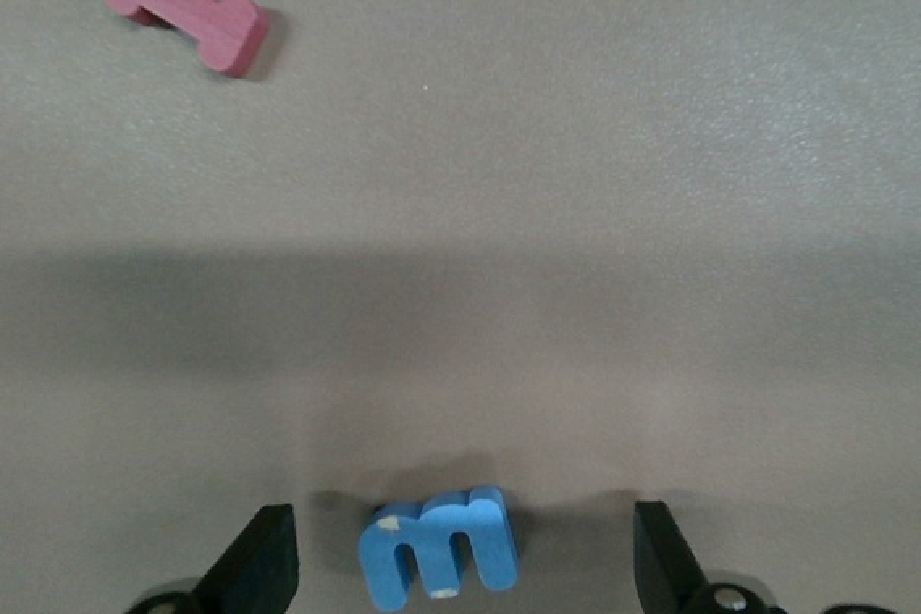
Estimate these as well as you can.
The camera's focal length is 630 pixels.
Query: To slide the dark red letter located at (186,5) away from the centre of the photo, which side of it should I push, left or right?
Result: right
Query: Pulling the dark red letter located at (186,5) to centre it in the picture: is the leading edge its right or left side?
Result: right
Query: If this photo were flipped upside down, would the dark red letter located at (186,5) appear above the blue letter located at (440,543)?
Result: no
